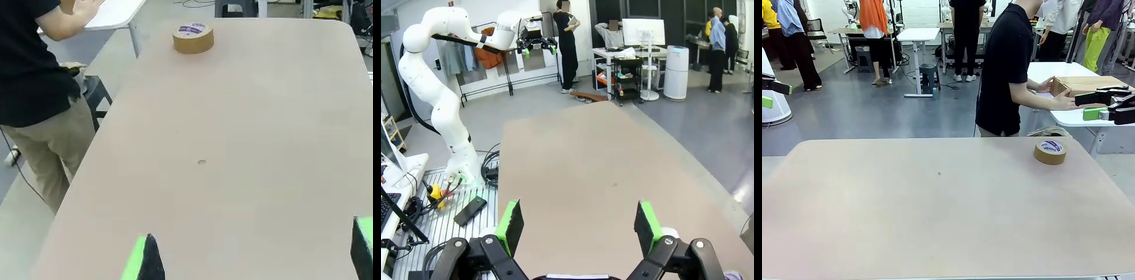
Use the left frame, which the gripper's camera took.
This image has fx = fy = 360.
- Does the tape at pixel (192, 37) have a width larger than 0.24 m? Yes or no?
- No.
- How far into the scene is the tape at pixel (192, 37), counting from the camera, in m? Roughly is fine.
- About 0.89 m.
